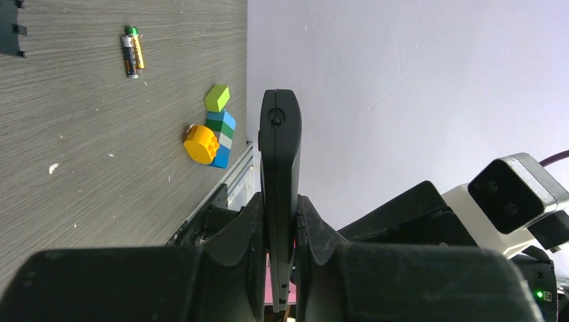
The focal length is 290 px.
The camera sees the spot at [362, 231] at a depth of 19.9 centimetres.
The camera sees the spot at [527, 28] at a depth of 58.4 centimetres.
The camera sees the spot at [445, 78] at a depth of 65.5 centimetres.
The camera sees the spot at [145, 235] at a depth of 38.7 centimetres.
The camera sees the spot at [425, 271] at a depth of 3.2 centimetres.
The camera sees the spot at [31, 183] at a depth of 22.7 centimetres.
